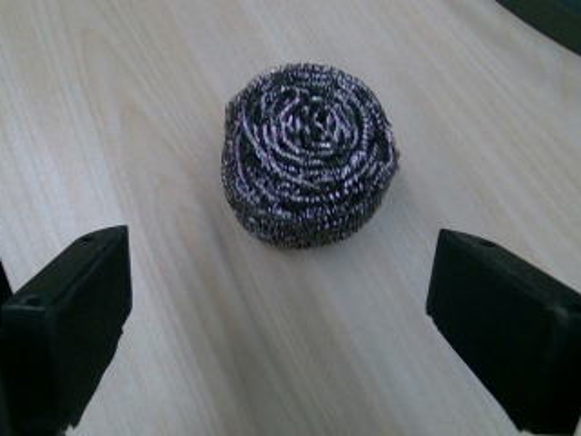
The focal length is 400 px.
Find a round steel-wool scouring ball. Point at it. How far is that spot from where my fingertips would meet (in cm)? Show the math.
Where the fingertips would meet: pixel (272, 240), depth ≈ 11.2 cm
Round steel-wool scouring ball: pixel (309, 149), depth ≈ 12.2 cm
Forward = object depth − fingertip depth = 12.2 − 11.2 = 1.0 cm
Right of the fingertips ≈ 1.2 cm
Down from the fingertips ≈ -2.8 cm
Distance = √(forward² + right² + down²) = √(1.0² + 1.2² + (-2.8)²) = 3.2 cm
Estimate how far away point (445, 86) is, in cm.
17.0
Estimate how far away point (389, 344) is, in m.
0.146
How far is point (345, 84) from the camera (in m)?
0.132
